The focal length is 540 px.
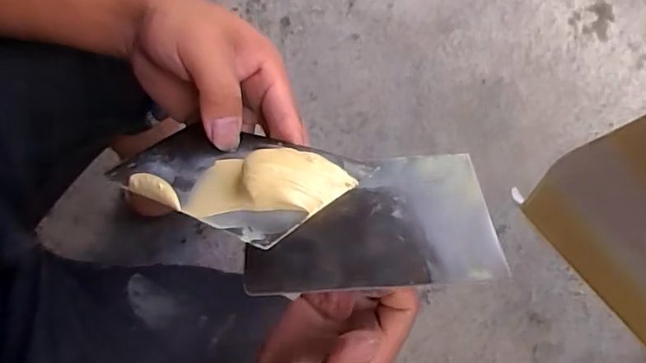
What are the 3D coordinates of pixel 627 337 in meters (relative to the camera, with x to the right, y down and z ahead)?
(0.460, 0.234, 0.811)

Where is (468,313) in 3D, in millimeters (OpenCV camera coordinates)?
(230, 209, 850)

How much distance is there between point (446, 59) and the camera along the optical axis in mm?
907

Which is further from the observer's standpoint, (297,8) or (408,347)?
(297,8)

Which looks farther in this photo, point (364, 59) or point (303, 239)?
point (364, 59)

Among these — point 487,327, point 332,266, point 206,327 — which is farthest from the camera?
point 487,327

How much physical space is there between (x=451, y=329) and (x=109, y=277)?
526 millimetres

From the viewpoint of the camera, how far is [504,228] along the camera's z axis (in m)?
0.853

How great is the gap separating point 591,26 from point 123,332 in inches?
35.27

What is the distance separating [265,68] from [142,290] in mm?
300

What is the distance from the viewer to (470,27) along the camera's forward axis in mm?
946

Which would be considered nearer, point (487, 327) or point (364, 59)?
point (487, 327)

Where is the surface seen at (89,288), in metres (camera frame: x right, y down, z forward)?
(-0.221, 0.101, 0.508)

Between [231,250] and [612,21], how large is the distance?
76.2cm

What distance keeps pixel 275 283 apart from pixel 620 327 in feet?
2.406

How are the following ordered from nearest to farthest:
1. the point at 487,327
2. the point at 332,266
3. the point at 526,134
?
the point at 332,266
the point at 487,327
the point at 526,134

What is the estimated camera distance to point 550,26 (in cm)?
94.7

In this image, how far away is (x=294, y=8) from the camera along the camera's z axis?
0.958 meters

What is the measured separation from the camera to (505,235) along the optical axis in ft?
2.780

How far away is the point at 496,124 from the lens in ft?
2.955

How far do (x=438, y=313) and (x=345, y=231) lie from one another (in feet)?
1.968

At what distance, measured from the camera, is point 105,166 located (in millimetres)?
877

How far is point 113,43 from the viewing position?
13.50 inches
